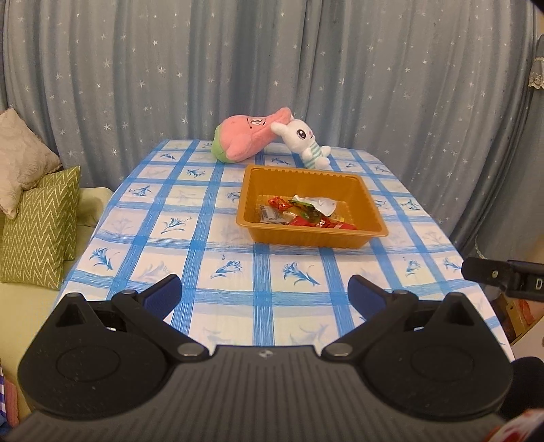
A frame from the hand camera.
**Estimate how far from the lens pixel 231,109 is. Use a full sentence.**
The estimated depth of pixel 231,109 from the camera is 893 mm.

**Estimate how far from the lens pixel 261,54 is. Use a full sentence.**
The estimated depth of pixel 261,54 from the camera is 763 mm.

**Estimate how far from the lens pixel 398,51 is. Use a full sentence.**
The estimated depth of pixel 398,51 from the camera is 723 mm.

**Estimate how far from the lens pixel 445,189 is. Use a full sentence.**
The estimated depth of pixel 445,189 from the camera is 1076 mm.

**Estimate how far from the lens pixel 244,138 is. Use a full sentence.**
The estimated depth of pixel 244,138 from the camera is 653 mm.

